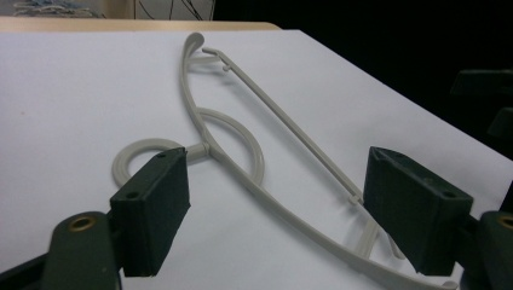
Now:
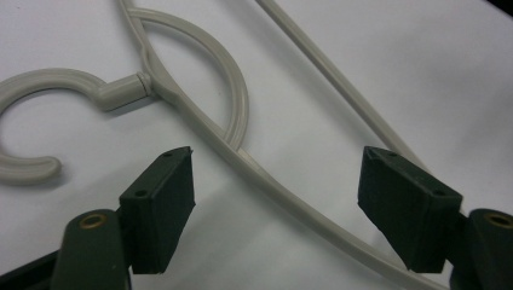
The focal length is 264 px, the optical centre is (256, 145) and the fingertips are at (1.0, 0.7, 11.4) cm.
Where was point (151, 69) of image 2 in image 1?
[209, 140]
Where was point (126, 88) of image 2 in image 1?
[196, 150]
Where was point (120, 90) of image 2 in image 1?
[192, 151]
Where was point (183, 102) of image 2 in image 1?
[227, 159]
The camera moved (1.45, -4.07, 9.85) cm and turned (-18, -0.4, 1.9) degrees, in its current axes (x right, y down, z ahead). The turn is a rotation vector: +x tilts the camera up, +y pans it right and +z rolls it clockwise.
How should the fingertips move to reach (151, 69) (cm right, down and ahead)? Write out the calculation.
Match in image 1: (209, 140)
Lens distortion: small
Without the rotation = (209, 140) rotated by (18, 0.4, -1.9) degrees = (207, 55)
Disparity in x = 207 - 151 = 56 px
Pixels from centre = 207 - 256 = -49 px
Depth = (focal length · move right - pixels from centre · move ahead) / disparity = (264 · 1.45 - (-49) · 9.85) / 56 = (382.8 - (-482.65)) / 56 = 865.45 / 56 = 15.5 cm
Right of the camera = (x - centre x) · depth / focal length = (151 - 256) · 15.5 / 264 = -6.2 cm
Down from the camera = (y - centre y) · depth / focal length = (69 - 145) · 15.5 / 264 = -4.5 cm
From the fingertips = (right, down, depth) - fingertips = (-6.2, -4.5, 15.5) - (1.0, 0.7, 11.4) = (-7.2, -5.2, 4.1) cm
Would closing now pinch that exact spot? no
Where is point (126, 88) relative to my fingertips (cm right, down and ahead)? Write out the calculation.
Match in image 1: (196, 150)
Lens distortion: small
Without the rotation = (196, 150) rotated by (18, 0.4, -1.9) degrees = (194, 67)
Disparity in x = 194 - 126 = 68 px
Pixels from centre = 194 - 256 = -62 px
Depth = (focal length · move right - pixels from centre · move ahead) / disparity = (264 · 1.45 - (-62) · 9.85) / 68 = (382.8 - (-610.7)) / 68 = 993.5 / 68 = 14.6 cm
Right of the camera = (x - centre x) · depth / focal length = (126 - 256) · 14.6 / 264 = -7.2 cm
Down from the camera = (y - centre y) · depth / focal length = (88 - 145) · 14.6 / 264 = -3.2 cm
From the fingertips = (right, down, depth) - fingertips = (-7.2, -3.2, 14.6) - (1.0, 0.7, 11.4) = (-8.2, -3.9, 3.2) cm
Would closing now pinch that exact spot? no
